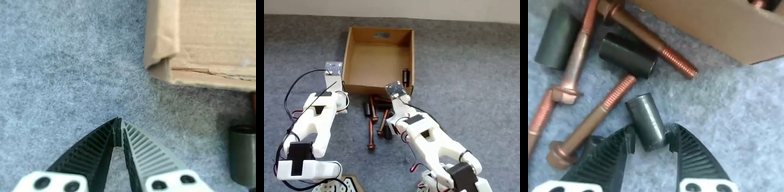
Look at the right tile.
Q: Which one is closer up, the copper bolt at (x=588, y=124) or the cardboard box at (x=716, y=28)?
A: cardboard box
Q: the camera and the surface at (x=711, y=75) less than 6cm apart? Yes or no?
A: No.
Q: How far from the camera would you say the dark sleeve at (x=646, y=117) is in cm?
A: 10.8
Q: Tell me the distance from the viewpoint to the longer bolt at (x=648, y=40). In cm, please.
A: 10.8
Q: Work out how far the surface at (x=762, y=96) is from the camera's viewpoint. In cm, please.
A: 11.1
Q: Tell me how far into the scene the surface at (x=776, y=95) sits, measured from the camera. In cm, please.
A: 11.1
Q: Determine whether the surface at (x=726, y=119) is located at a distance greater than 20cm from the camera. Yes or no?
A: No.
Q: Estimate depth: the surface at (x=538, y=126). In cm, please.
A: 11.9
